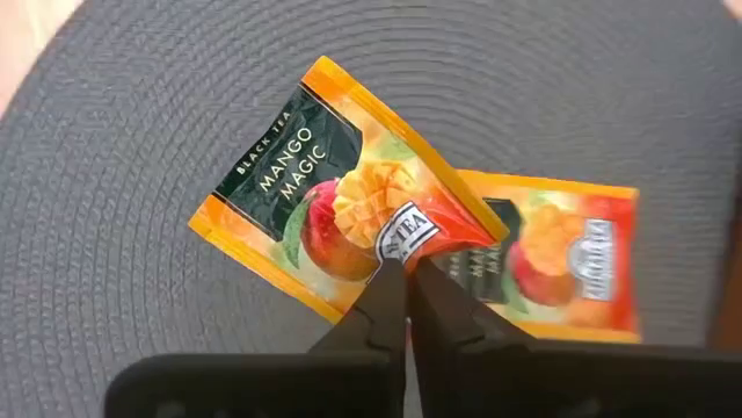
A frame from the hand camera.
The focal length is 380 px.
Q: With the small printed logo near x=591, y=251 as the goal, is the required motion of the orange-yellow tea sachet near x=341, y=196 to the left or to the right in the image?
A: Right.
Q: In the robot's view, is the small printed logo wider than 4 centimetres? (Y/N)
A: N.
